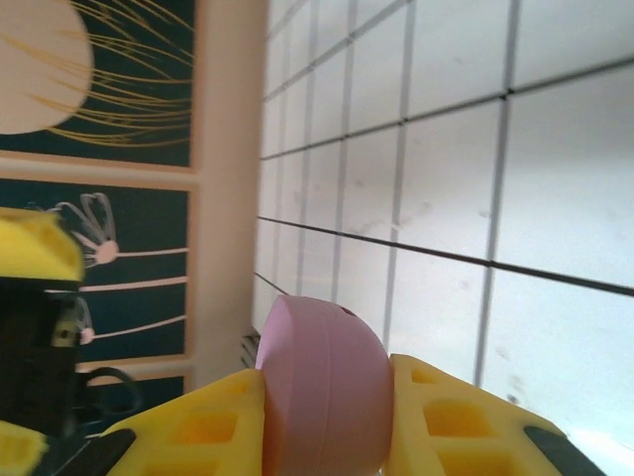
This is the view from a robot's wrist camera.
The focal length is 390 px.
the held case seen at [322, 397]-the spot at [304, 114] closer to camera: held case seen at [322, 397]
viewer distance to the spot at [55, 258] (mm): 199
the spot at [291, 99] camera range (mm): 551
